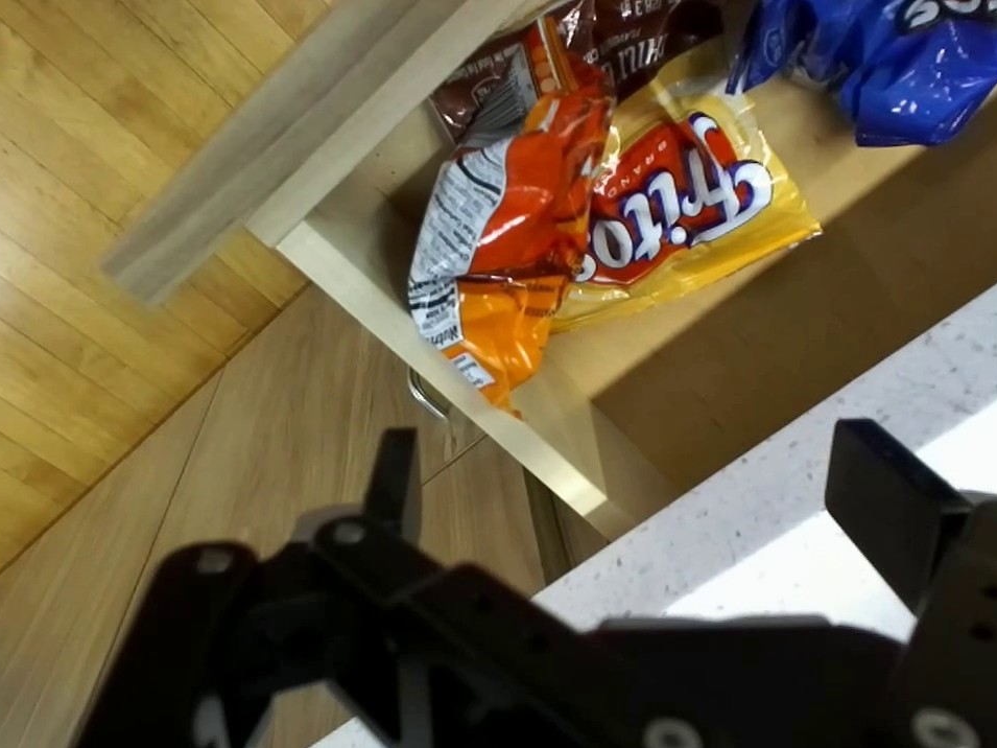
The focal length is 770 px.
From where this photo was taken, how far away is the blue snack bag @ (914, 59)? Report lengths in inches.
Roughly 9.9 in.

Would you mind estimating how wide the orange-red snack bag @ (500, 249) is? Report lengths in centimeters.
I'd estimate 5.1 cm.

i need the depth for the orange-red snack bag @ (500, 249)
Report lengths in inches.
Close to 9.3 in.

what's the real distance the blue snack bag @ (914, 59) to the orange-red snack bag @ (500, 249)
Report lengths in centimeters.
They're about 15.1 cm apart.

